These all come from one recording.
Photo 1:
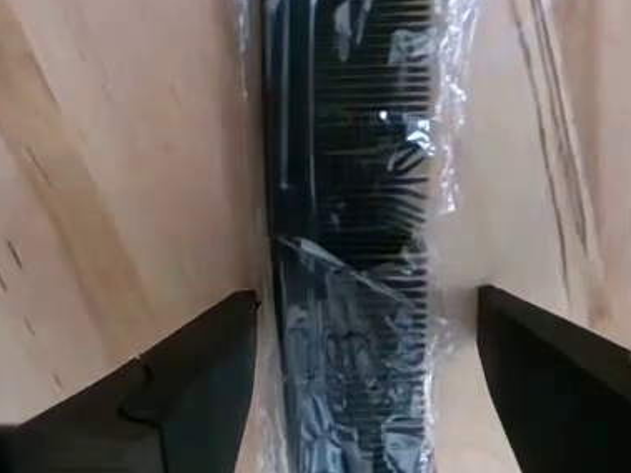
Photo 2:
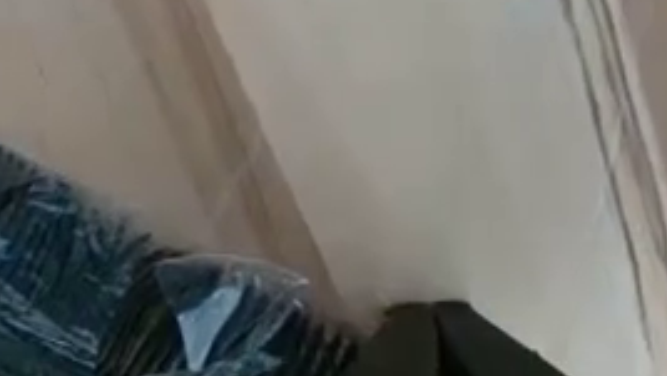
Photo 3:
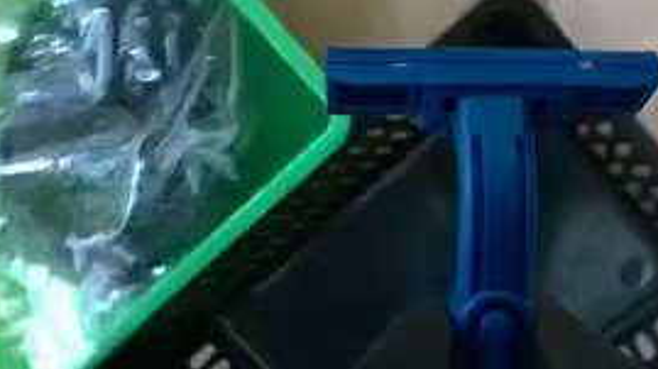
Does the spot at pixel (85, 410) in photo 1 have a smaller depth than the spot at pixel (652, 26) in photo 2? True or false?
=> true
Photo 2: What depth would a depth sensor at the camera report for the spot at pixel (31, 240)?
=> 9.7 centimeters
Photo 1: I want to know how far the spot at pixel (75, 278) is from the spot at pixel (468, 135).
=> 7.8 centimeters
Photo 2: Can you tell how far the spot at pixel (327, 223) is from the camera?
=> 9.5 centimeters
